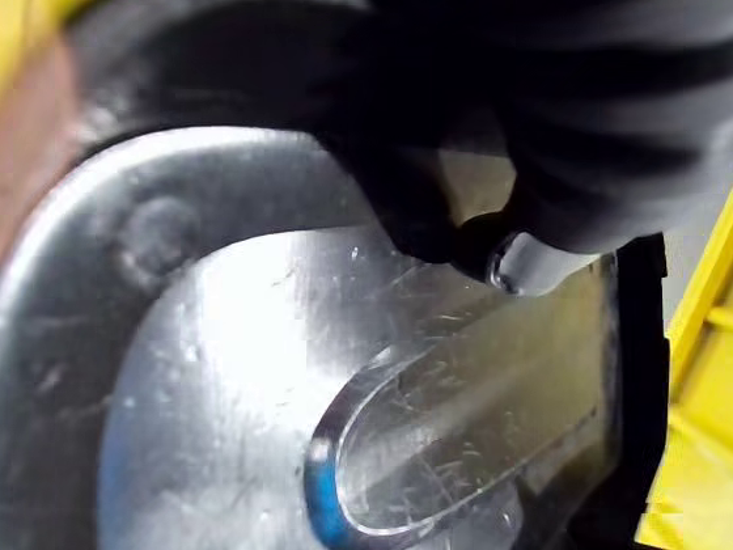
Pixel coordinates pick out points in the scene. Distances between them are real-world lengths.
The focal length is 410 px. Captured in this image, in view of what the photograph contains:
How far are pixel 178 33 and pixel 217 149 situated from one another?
0.067 ft

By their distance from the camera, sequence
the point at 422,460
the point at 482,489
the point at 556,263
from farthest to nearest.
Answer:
1. the point at 482,489
2. the point at 422,460
3. the point at 556,263

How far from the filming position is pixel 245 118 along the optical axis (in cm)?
8.4

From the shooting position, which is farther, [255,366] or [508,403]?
[508,403]

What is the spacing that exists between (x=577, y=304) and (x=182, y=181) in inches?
6.67

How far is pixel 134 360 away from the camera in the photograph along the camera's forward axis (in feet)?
0.208

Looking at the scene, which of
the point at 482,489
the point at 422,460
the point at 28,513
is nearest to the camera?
the point at 28,513

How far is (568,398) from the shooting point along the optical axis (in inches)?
7.21

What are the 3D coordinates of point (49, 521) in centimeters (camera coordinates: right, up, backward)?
(-4.9, -3.8, -6.0)

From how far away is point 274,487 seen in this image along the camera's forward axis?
0.090 m

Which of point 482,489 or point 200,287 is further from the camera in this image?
point 482,489

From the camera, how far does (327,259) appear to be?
10.5 centimetres

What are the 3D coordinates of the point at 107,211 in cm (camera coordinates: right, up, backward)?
(-3.8, 0.9, -6.0)

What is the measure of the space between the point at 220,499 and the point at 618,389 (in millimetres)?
215

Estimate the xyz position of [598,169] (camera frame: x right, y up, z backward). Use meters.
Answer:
(0.035, 0.016, -0.064)

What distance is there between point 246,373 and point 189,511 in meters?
0.029

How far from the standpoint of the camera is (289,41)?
75 mm

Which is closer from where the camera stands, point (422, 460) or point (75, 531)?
point (75, 531)

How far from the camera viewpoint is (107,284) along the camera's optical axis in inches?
2.33

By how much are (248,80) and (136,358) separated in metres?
0.055

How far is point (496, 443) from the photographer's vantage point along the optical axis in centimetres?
15.1

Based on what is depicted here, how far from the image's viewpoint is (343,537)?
10.7 cm
